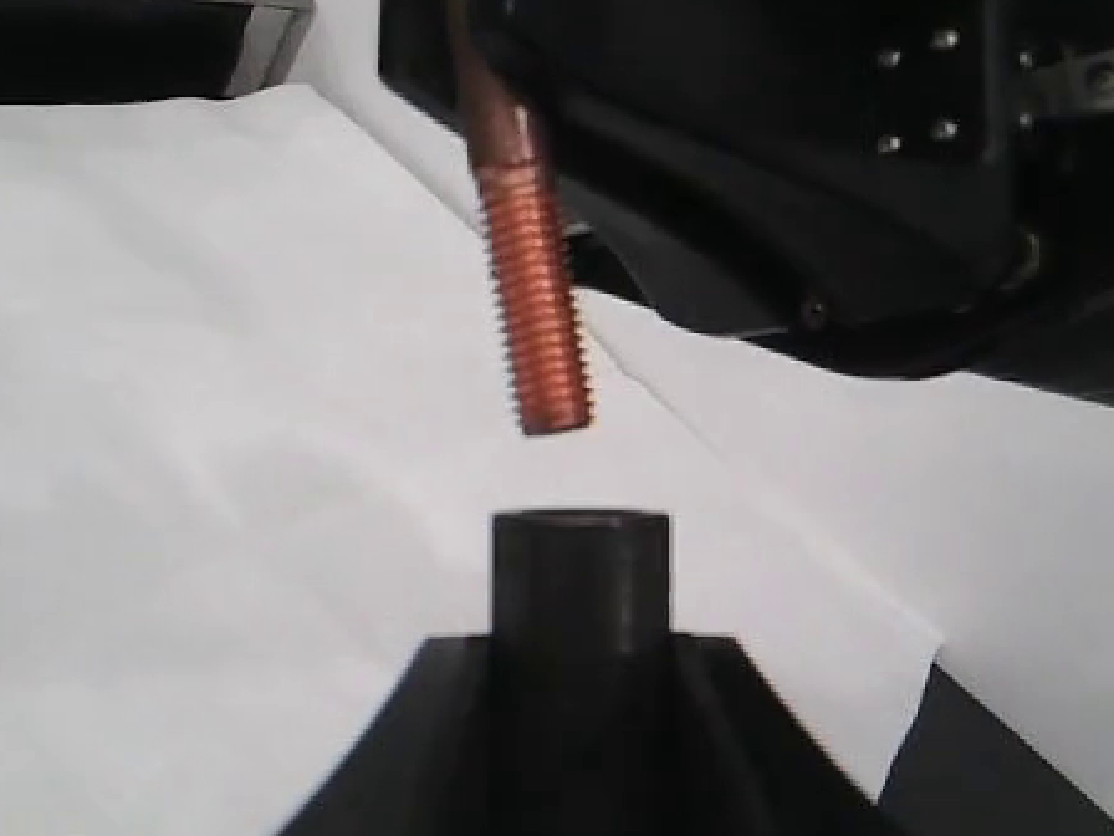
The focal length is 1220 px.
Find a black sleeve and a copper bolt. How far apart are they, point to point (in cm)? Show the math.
Black sleeve: at (580, 603), depth ≈ 10.6 cm
Copper bolt: at (518, 267), depth ≈ 12.1 cm
Difference across the image ≈ 3.1 cm
Depth difference = 12.1 - 10.6 = 1.5 cm
Total distance = sqrt(difference across the image^2 + depth difference^2) = sqrt(3.1^2 + 1.5^2) = 3.4 cm
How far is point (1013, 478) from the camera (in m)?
0.69
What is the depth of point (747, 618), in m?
0.65
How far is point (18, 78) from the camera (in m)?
0.67
